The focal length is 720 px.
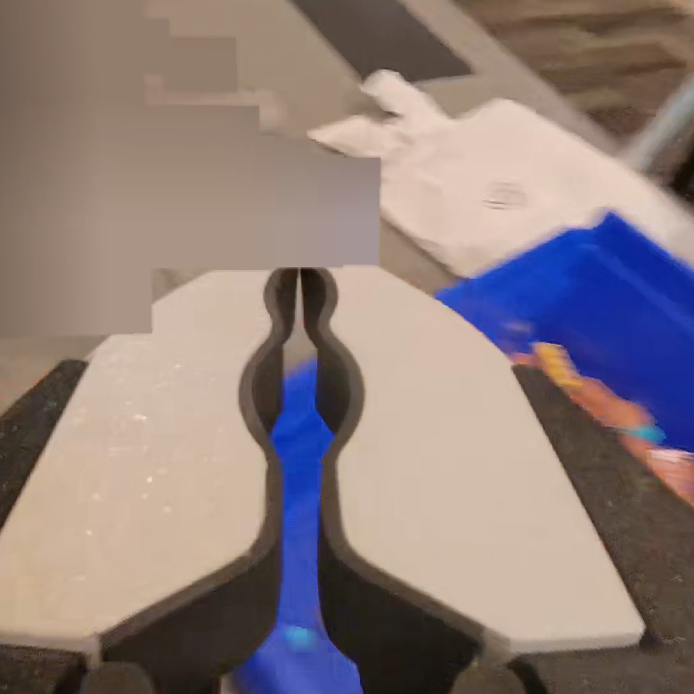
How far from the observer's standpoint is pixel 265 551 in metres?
0.072

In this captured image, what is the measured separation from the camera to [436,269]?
1.666ft

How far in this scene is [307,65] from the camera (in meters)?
0.643

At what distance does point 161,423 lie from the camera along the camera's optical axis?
0.279 feet

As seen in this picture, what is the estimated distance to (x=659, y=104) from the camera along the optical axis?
2.559 metres

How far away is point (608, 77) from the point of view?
2.608 meters

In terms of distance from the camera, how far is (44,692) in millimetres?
60

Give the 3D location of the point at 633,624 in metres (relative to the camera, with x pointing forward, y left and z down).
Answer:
(0.069, -0.026, 0.025)

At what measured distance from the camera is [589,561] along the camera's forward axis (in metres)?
0.074

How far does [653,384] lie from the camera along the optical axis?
17.28 inches
